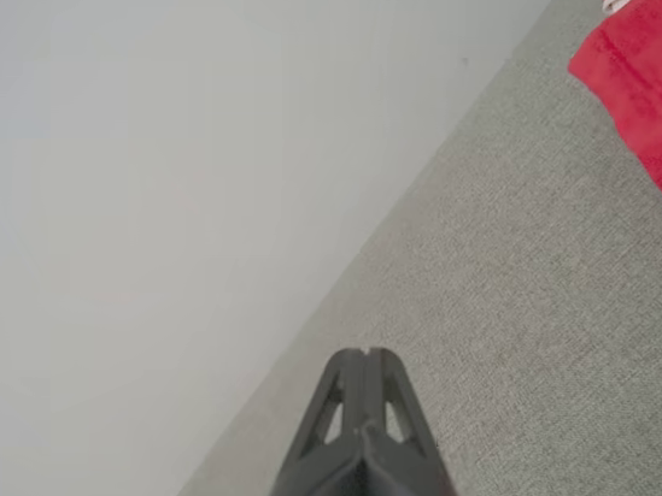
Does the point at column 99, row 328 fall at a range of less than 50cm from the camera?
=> no
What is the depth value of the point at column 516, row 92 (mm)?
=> Maybe 370mm.
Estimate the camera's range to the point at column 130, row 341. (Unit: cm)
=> The depth is 65cm.
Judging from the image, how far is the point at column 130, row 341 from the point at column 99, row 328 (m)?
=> Somewhere around 0.04m.
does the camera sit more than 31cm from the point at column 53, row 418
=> yes
